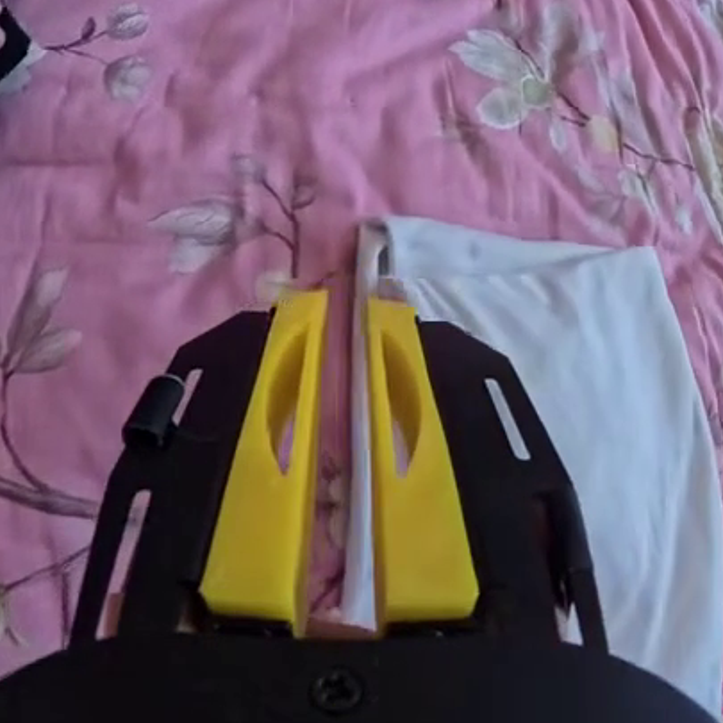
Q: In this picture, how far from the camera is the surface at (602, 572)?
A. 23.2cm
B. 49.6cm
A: A
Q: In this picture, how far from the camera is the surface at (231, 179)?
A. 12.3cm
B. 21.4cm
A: B
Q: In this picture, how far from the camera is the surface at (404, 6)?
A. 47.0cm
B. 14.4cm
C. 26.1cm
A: C
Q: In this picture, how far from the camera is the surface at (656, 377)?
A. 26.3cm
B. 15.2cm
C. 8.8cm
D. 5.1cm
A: A
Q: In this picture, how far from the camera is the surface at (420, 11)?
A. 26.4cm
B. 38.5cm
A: A
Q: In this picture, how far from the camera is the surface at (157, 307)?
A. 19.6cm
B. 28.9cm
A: A
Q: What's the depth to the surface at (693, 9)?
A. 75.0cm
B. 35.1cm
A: B
